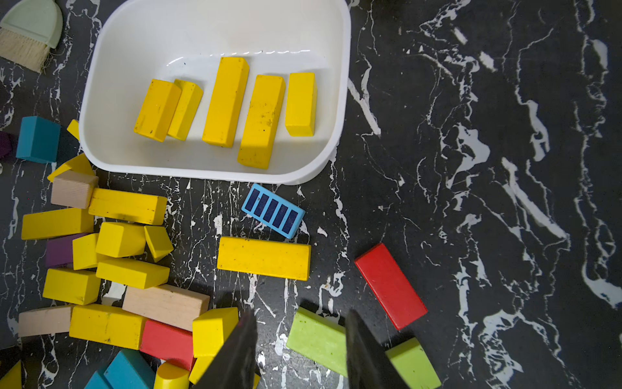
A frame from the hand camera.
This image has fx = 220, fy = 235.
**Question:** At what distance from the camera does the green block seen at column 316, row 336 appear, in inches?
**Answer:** Roughly 7.4 inches from the viewpoint.

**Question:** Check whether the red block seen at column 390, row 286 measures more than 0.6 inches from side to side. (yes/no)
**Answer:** Yes

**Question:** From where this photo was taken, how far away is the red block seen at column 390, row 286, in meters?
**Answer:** The camera is 0.183 meters from the red block seen at column 390, row 286.

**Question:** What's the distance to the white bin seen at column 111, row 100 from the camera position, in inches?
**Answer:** About 8.8 inches from the camera.

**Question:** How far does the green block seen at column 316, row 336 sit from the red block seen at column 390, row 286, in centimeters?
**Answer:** They're about 7.6 centimeters apart.

